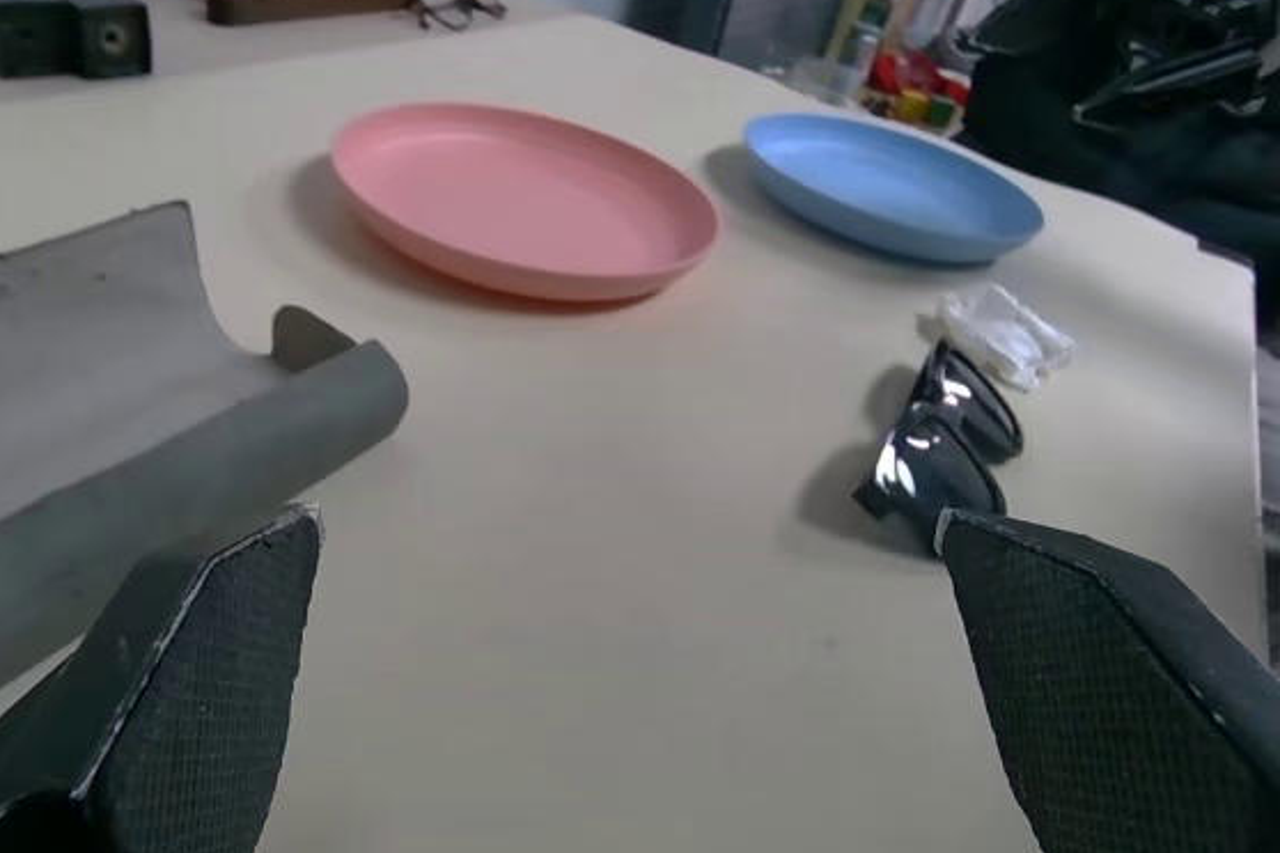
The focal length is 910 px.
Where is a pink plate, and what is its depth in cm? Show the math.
Location: (524, 202)
Edges: (336, 166), (712, 241)
Size in pixels = √((712 − 336)² + (241 − 166)²) = 383 px
Real size ≈ 18.3 cm
Depth = focal length × real size / size in pixels = 910 × 18.3 / 383 = 43.5 cm
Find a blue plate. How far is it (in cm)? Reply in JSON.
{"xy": [895, 191], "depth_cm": 57.8}
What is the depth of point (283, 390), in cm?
25.8
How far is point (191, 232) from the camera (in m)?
0.310
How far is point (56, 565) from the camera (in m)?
0.207
